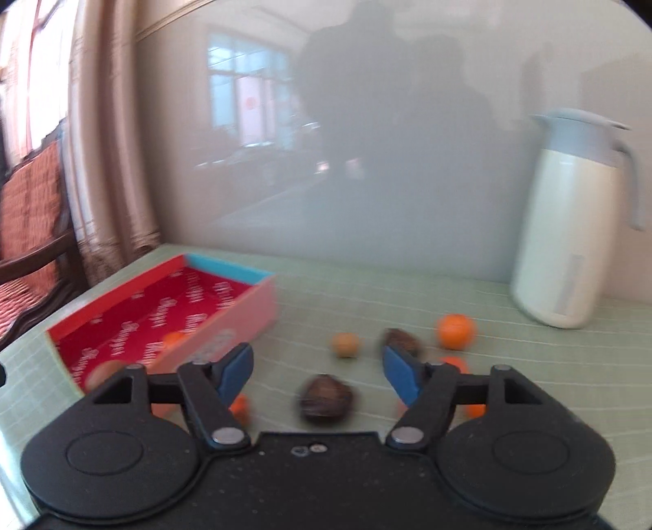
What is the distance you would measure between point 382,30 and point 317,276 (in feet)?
1.327

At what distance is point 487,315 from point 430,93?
32.4 centimetres

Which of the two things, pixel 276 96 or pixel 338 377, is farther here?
pixel 276 96

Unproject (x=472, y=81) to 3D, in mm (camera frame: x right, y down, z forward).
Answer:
(220, -282, 330)

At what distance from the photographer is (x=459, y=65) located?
32.5cm

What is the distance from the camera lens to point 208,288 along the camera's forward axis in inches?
16.40

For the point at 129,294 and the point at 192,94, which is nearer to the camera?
the point at 129,294

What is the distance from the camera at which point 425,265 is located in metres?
0.481

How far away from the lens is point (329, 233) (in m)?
0.527

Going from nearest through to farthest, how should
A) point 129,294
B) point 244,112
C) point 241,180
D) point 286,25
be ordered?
point 129,294 < point 286,25 < point 244,112 < point 241,180

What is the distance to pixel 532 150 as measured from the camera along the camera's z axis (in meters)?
0.336

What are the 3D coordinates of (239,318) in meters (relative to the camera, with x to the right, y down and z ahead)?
(-0.083, 0.043, 0.305)

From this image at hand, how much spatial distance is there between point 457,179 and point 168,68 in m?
0.632

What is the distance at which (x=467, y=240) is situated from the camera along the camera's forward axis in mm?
438

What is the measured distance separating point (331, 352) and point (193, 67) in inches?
23.60

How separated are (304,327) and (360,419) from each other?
0.472ft

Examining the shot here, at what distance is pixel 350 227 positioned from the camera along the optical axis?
507 millimetres

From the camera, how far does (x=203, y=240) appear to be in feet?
2.131

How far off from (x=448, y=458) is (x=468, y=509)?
13mm

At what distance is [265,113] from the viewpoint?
473mm

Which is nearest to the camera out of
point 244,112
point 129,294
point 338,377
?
point 338,377

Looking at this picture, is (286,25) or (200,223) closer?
(286,25)

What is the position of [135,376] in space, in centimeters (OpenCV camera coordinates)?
(-5.5, 3.0, 7.5)
